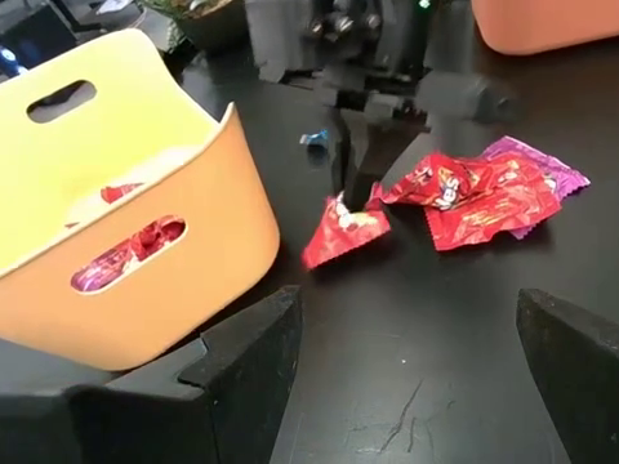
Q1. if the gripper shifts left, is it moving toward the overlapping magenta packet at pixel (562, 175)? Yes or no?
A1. No

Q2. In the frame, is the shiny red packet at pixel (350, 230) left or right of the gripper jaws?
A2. left

